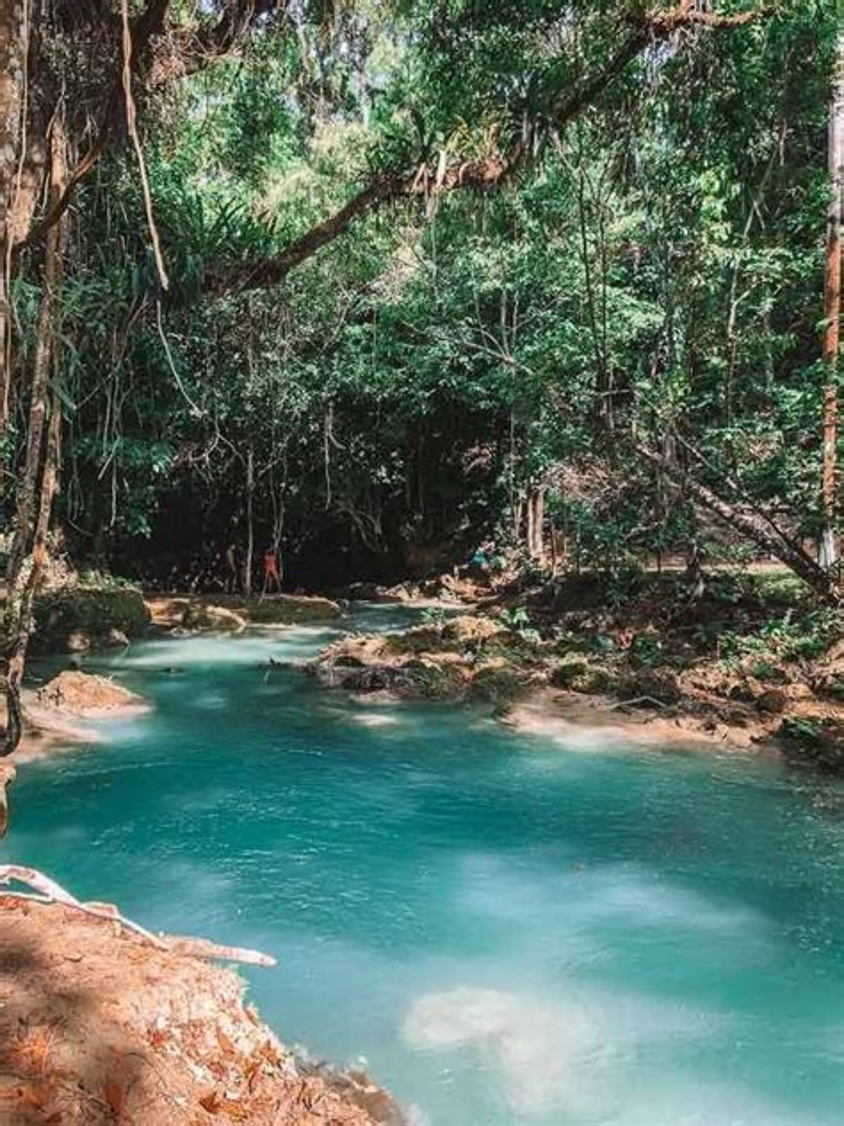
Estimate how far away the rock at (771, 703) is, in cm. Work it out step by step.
Edge pixels: (755, 701), (788, 701)
Real span ≈ 25.7 cm
Span in pixels = 788 − 755 = 33 px
Focal length ≈ 940 px
Distance = focal length × real span ÷ span in pixels = 940 × 25.7 ÷ 33 = 732.1 cm
